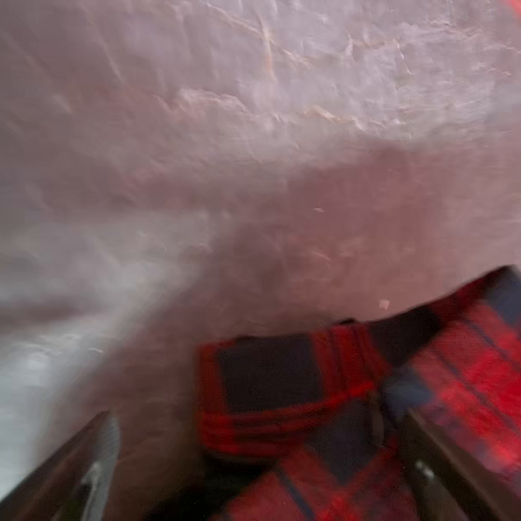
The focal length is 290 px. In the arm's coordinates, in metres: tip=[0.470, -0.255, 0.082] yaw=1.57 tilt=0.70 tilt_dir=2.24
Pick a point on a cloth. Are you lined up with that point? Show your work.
Cloth: at (479, 359)
Going straight down, the gripper lands at: (181, 357)
Offset right in the image ≈ 0.086 m
Offset up in the image ≈ 0.012 m
Image right, in the arm's axes = (cos(yaw), sin(yaw)) = (cos(1.57), sin(1.57)) = (0.001, 1.000)
Image up, in the arm's axes = (-sin(yaw), cos(yaw)) = (-1.000, 0.001)
Move = offset right × image right + offset up × image up = 0.086 × (0.001, 1.000) + 0.012 × (-1.000, 0.001) = (-0.012, 0.086) m
Goal = tip + move = (0.470, -0.255) + (-0.012, 0.086) = (0.458, -0.169) m
Length of the move = √((-0.012)² + 0.086²) = 0.087 m
Lined up (within 0.02 m)? 0.087 ≥ 0.02, so no
